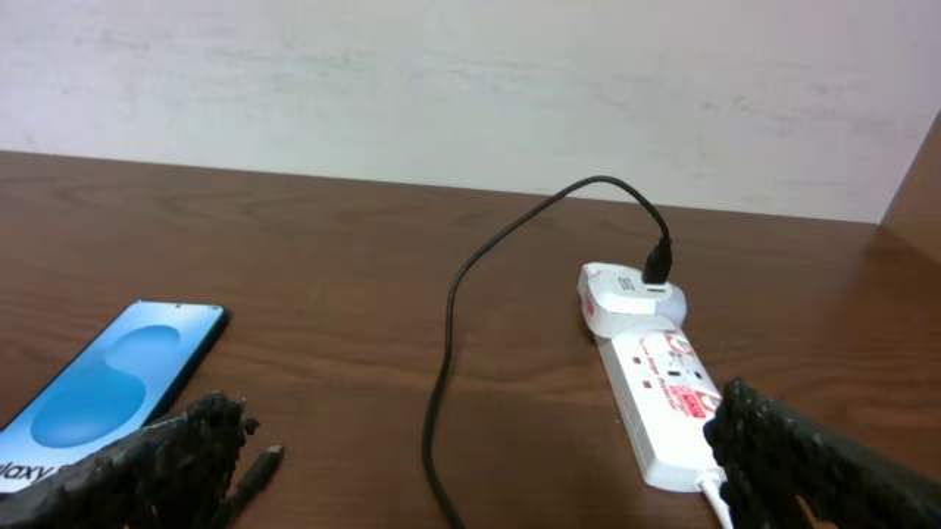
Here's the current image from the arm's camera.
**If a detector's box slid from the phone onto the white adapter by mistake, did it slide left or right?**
Right

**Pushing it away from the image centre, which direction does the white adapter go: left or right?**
Right

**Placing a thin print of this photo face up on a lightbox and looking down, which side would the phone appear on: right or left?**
Left

